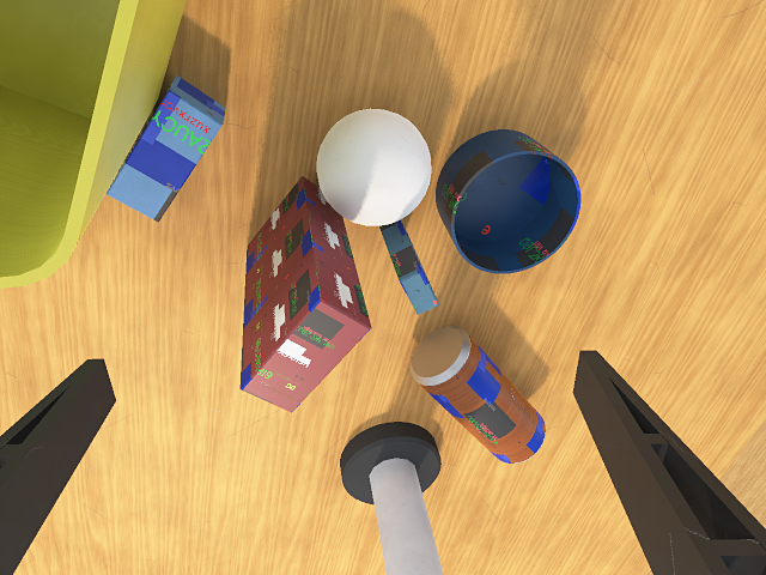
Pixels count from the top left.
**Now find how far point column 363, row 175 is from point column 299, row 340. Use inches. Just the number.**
4

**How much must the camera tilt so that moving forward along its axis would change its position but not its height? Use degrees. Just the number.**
55

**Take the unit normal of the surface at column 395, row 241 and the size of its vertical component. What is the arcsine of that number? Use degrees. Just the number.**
0

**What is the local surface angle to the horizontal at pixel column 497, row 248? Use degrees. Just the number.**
88

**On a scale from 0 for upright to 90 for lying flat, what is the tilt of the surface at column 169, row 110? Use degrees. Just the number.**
90

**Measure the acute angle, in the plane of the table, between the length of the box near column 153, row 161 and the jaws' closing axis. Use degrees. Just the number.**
50

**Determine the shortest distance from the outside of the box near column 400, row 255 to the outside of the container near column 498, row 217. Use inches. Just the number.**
1

